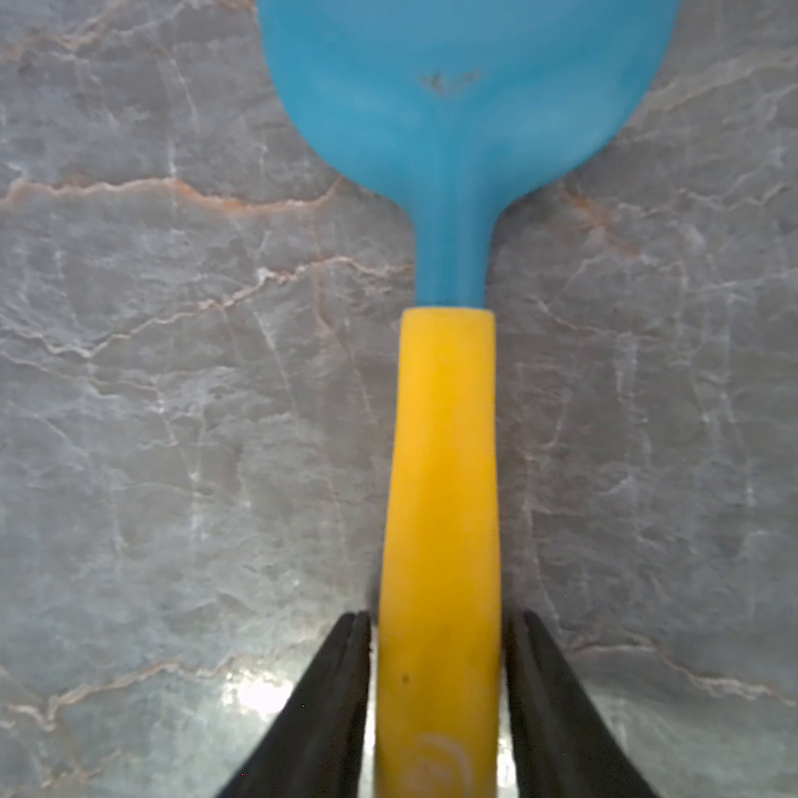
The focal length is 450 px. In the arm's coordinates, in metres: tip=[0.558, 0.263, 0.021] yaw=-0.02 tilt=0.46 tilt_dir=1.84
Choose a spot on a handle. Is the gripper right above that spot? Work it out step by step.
Handle: at (441, 558)
Where the gripper would land: (436, 643)
Offset right in the picture ~ 0.004 m
Offset up in the picture ~ 0.024 m
Picture right, in the arm's axes = (cos(yaw), sin(yaw)) = (cos(-0.02), sin(-0.02)) = (1.000, -0.020)
Picture up, in the arm's axes = (-sin(yaw), cos(yaw)) = (0.020, 1.000)
Move = offset right * picture right + offset up * picture up = 0.004 * (1.000, -0.020) + 0.024 * (0.020, 1.000) = (0.004, 0.024) m
Target = tip + move = (0.558, 0.263) + (0.004, 0.024) = (0.562, 0.287) m
Distance to move = sqrt(0.004**2 + 0.024**2) = 0.024 m
Lined up (within 0.02 m)? 0.024 >= 0.02, so no
